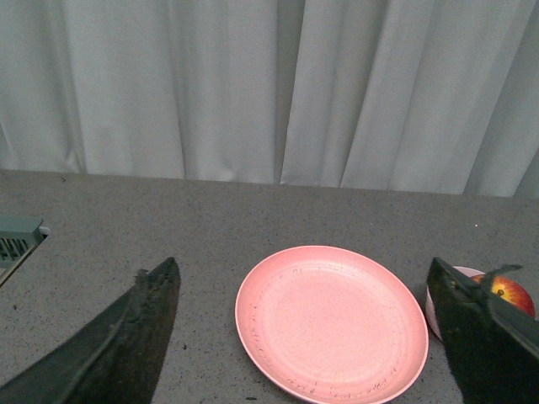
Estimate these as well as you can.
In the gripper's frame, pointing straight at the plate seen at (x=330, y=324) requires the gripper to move down.
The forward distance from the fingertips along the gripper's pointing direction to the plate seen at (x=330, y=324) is 20.5 centimetres.
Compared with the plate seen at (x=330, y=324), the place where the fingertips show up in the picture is higher.
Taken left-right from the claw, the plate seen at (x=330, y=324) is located 6.5 centimetres to the right.
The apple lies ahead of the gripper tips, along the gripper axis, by 20.8 centimetres.
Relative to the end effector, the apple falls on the right.
